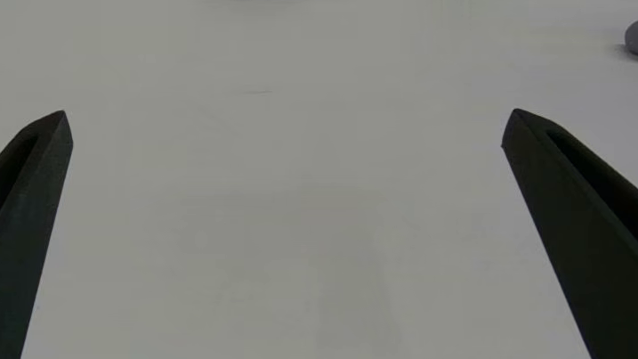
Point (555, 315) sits 9.4 inches from the camera.
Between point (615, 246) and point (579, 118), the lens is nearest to point (615, 246).
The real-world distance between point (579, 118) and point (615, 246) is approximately 10.8 inches.
